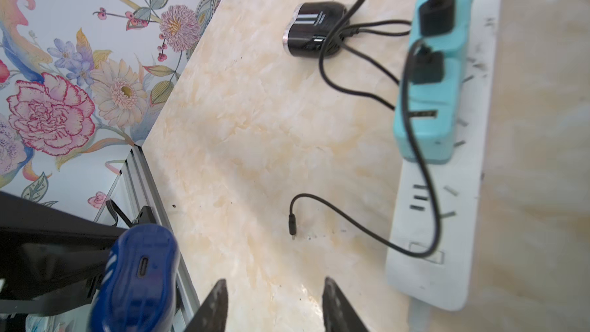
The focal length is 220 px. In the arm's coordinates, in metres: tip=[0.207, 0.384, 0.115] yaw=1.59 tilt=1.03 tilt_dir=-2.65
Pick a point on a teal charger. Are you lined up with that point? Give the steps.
Teal charger: at (434, 98)
Where the gripper would land if it went straight down: (355, 284)
Gap right in the picture ~ 0.074 m
Gap up in the picture ~ 0.084 m
Picture right, in the arm's axes = (cos(yaw), sin(yaw)) = (cos(1.59), sin(1.59)) = (-0.019, 1.000)
Picture up, in the arm's axes = (-sin(yaw), cos(yaw)) = (-1.000, -0.019)
Move = gap right * picture right + gap up * picture up = 0.074 * (-0.019, 1.000) + 0.084 * (-1.000, -0.019) = (-0.085, 0.072) m
Target = tip + move = (0.207, 0.384) + (-0.085, 0.072) = (0.122, 0.456) m
Distance to move = sqrt((-0.085)**2 + 0.072**2) = 0.111 m
Lined up (within 0.02 m)? 0.111 >= 0.02, so no
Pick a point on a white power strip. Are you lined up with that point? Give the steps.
White power strip: at (432, 279)
Where the gripper would land if it went straight down: (355, 284)
Gap right in the picture ~ 0.052 m
Gap up in the picture ~ 0.005 m
Picture right, in the arm's axes = (cos(yaw), sin(yaw)) = (cos(1.59), sin(1.59)) = (-0.019, 1.000)
Picture up, in the arm's axes = (-sin(yaw), cos(yaw)) = (-1.000, -0.019)
Move = gap right * picture right + gap up * picture up = 0.052 * (-0.019, 1.000) + 0.005 * (-1.000, -0.019) = (-0.006, 0.052) m
Target = tip + move = (0.207, 0.384) + (-0.006, 0.052) = (0.201, 0.436) m
Distance to move = sqrt((-0.006)**2 + 0.052**2) = 0.052 m
Lined up (within 0.02 m)? 0.052 >= 0.02, so no
